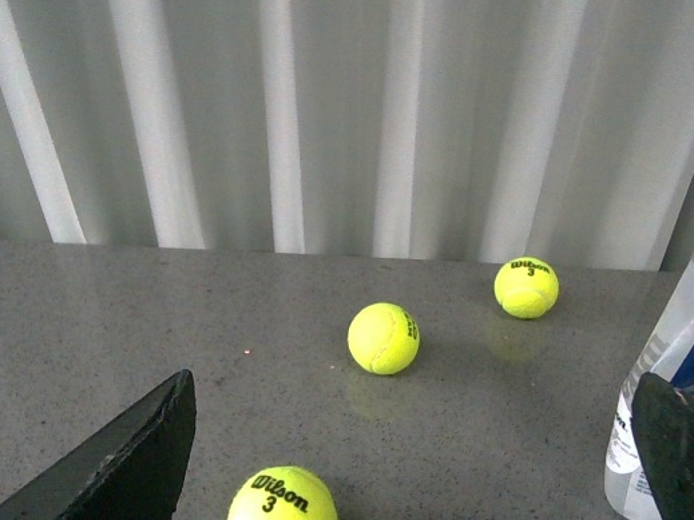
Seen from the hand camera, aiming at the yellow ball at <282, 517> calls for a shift down.
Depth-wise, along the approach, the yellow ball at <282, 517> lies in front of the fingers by 12 cm.
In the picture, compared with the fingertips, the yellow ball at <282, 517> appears lower.
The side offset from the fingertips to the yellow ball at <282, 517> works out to 5 cm left.
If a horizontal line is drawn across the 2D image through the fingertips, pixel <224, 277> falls above it.
